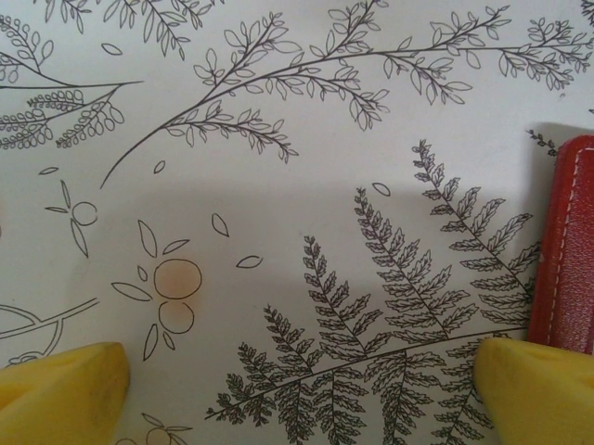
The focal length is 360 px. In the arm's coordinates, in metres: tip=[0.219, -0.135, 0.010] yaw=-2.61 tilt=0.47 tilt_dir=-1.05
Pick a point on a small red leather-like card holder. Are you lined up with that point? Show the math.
Small red leather-like card holder: at (561, 319)
Spot straight below the gripper: (307, 355)
Offset right in the image: about 0.062 m
Offset up in the image: about 0.010 m
Image right, in the arm's axes = (cos(yaw), sin(yaw)) = (cos(-2.61), sin(-2.61)) = (-0.862, -0.507)
Image up, in the arm's axes = (-sin(yaw), cos(yaw)) = (0.507, -0.862)
Move = offset right * image right + offset up * image up = 0.062 * (-0.862, -0.507) + 0.010 * (0.507, -0.862) = (-0.048, -0.040) m
Goal = tip + move = (0.219, -0.135) + (-0.048, -0.040) = (0.171, -0.175) m
Distance to move = sqrt((-0.048)^2 + (-0.040)^2) = 0.062 m
Lined up (within 0.02 m)? 0.062 >= 0.02, so no
